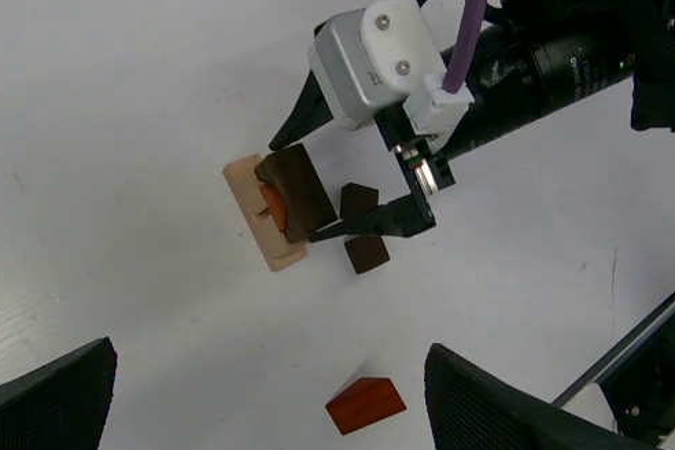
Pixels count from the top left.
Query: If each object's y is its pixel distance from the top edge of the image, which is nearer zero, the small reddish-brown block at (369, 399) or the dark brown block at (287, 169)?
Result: the dark brown block
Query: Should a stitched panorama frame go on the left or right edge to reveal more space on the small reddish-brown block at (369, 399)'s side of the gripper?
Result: right
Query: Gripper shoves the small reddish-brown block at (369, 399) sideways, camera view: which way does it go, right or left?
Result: right
